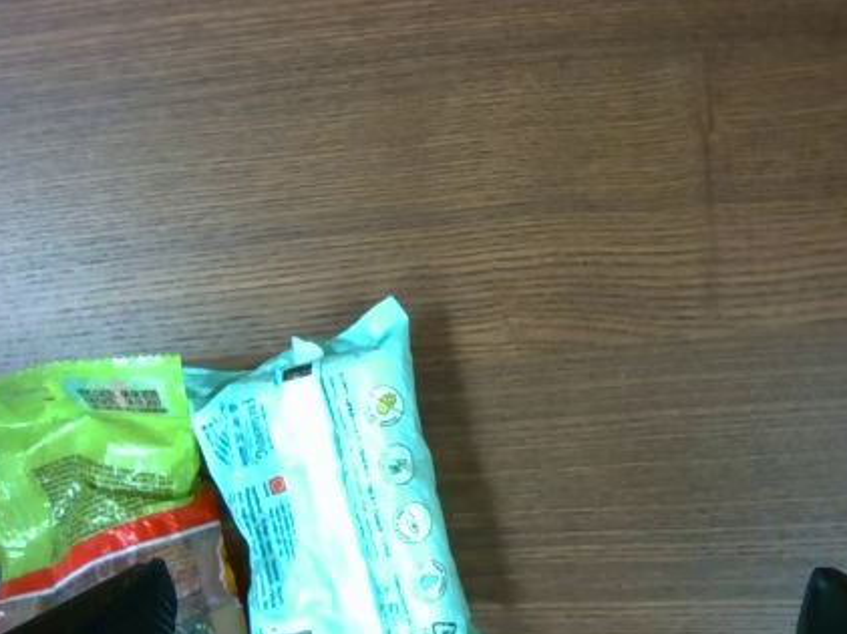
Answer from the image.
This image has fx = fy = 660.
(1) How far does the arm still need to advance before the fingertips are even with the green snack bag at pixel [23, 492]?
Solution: ~11.3 centimeters
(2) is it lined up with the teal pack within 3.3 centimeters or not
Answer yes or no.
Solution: no
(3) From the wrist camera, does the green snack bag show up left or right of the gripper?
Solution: left
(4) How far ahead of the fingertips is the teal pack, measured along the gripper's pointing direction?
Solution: ~9.5 centimeters
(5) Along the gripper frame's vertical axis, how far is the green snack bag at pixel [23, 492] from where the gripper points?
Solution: down by 6.5 centimeters
